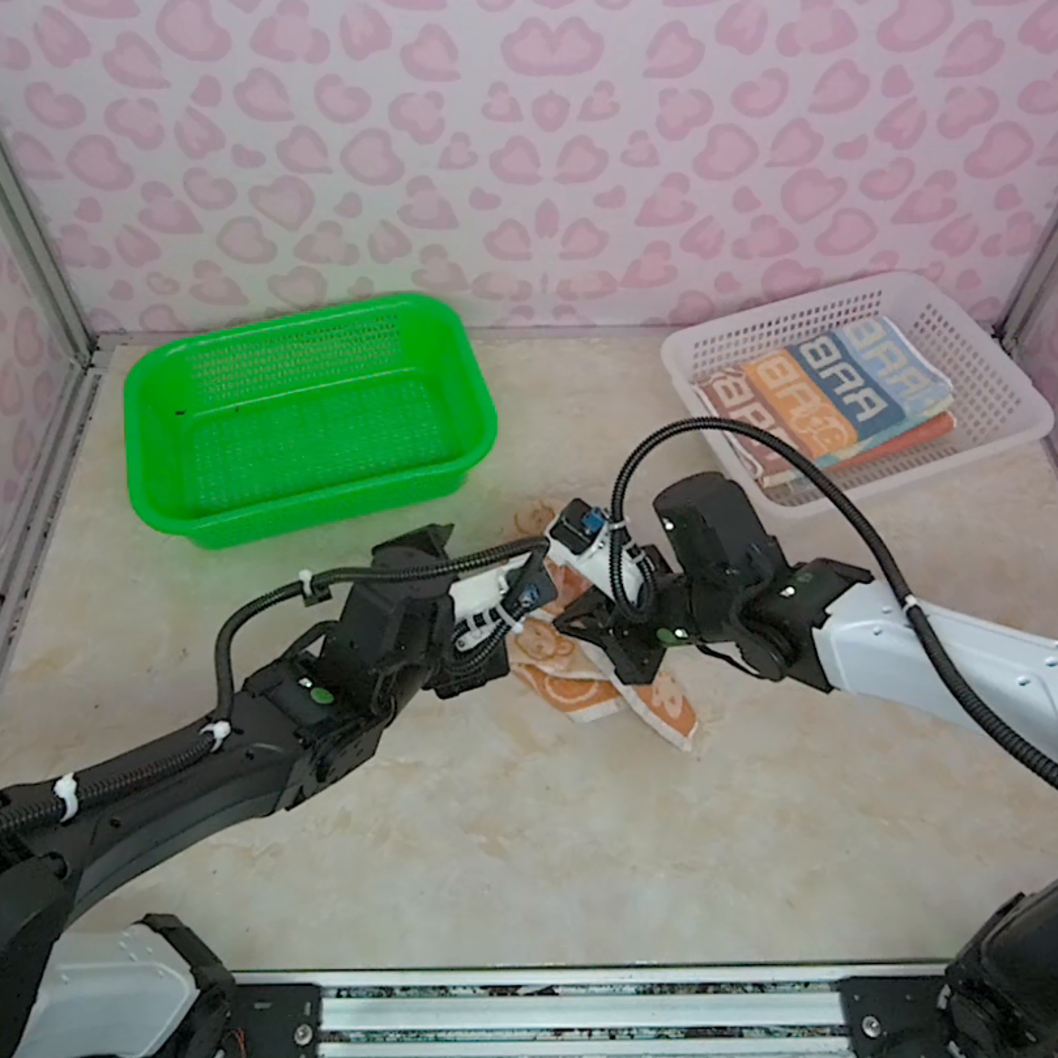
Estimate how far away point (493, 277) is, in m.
1.21
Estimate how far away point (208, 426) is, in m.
1.14
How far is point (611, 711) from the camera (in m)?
0.90
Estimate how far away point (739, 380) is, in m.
1.10
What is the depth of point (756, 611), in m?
0.65
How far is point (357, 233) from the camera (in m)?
1.15
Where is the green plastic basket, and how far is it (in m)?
(235, 434), 1.136 m
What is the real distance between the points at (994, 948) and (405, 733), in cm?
49.4
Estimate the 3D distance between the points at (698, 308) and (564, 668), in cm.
52.4
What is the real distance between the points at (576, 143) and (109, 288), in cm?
60.2
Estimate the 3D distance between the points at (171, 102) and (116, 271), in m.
0.26
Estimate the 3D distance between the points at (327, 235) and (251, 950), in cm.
73.9
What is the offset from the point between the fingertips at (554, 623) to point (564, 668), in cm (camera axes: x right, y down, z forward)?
1.4, 5.6, 6.8
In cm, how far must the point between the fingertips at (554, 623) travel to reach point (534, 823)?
17.7
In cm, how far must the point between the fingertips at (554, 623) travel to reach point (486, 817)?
18.1
